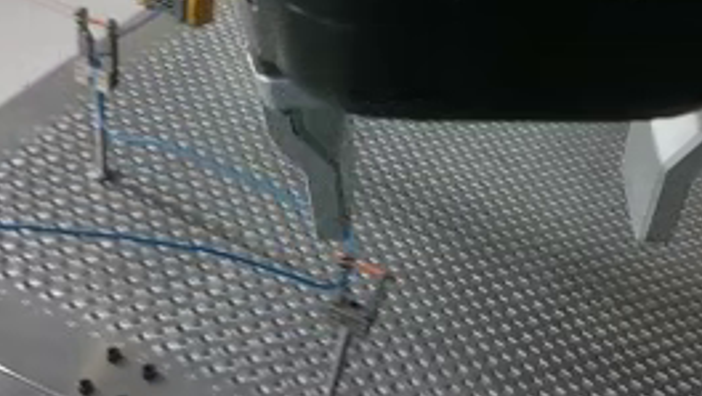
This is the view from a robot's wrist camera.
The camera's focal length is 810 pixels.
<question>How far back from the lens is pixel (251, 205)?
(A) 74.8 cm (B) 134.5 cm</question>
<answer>(A)</answer>
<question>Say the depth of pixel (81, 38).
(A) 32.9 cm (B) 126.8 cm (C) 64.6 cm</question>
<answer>(C)</answer>
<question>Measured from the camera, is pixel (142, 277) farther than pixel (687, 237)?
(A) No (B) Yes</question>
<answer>(A)</answer>
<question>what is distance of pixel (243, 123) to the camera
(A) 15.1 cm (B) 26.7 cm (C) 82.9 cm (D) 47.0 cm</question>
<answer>(C)</answer>
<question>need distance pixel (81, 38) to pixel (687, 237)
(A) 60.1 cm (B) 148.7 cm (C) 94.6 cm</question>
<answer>(A)</answer>
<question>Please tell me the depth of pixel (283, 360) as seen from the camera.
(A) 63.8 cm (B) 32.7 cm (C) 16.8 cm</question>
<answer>(A)</answer>
